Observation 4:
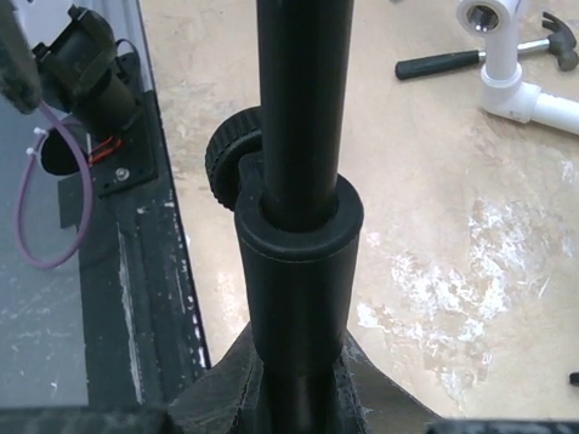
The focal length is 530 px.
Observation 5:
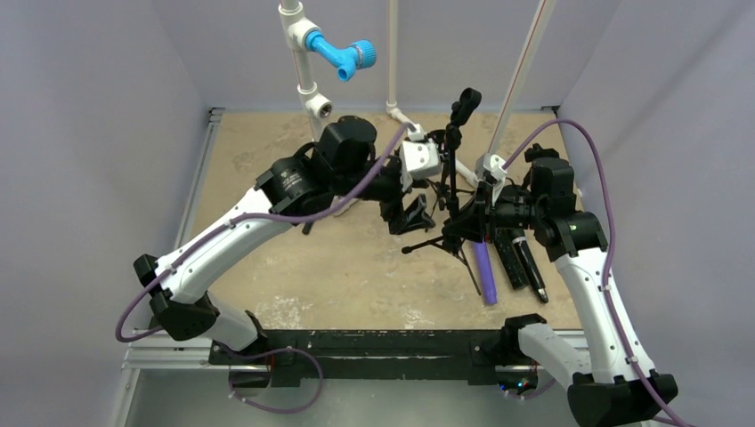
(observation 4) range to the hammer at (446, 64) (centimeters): 52
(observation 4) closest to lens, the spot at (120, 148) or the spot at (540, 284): spot at (540, 284)
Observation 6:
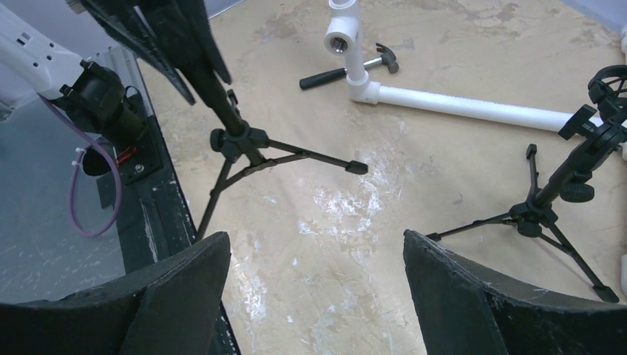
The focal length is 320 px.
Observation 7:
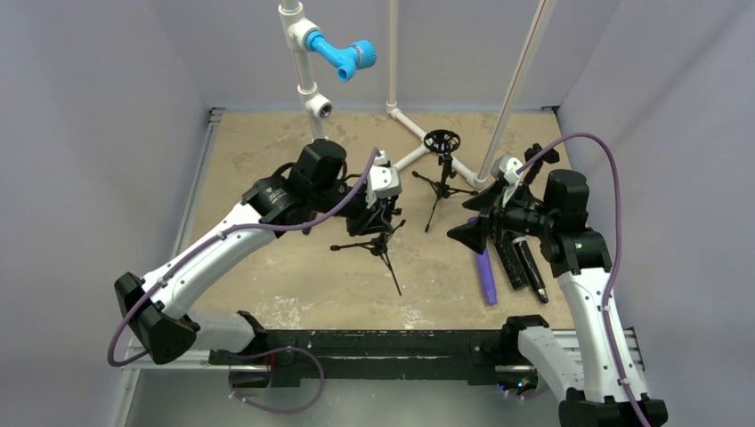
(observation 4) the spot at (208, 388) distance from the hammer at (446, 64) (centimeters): 49
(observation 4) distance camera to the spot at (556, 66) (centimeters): 49
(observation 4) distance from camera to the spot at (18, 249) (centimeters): 57
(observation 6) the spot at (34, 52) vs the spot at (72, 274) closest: spot at (34, 52)
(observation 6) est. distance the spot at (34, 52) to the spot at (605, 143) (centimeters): 60
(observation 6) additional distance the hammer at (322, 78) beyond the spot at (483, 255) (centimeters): 17
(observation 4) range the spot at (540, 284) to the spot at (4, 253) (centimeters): 53
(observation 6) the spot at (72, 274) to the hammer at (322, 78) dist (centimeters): 49
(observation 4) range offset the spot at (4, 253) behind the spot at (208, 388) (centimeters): 48
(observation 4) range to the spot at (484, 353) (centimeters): 39
